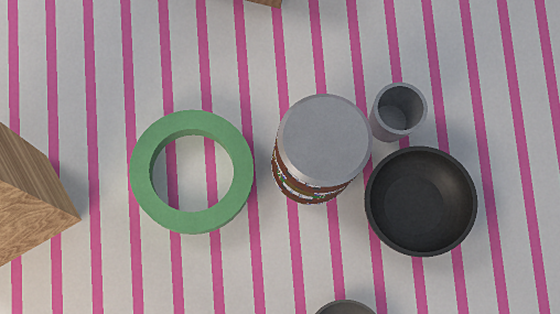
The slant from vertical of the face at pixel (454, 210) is 52°.
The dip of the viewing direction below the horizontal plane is 77°.
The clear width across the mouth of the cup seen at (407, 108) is 4 cm.
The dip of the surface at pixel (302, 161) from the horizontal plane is 0°.
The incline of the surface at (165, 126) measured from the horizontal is 0°.
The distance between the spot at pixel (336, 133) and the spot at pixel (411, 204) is 14 cm.
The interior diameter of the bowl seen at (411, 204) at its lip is 9 cm.
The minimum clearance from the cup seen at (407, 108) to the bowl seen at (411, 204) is 1 cm.
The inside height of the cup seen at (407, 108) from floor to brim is 5 cm.
